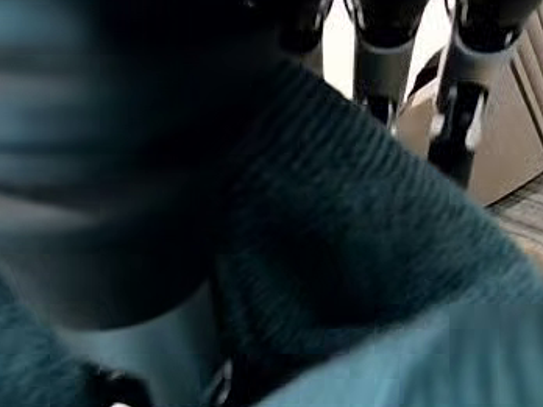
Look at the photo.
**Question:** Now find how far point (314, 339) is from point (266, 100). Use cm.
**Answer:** That's roughly 4.9 centimeters.

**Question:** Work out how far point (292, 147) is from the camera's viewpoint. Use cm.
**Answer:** The camera is 8.4 centimeters from point (292, 147).

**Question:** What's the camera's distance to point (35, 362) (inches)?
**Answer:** Somewhere near 3.5 inches.

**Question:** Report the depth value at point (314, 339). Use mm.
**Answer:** Approximately 100 millimeters.

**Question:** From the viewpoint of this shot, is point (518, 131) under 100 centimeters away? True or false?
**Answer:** true

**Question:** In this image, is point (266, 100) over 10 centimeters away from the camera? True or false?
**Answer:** false

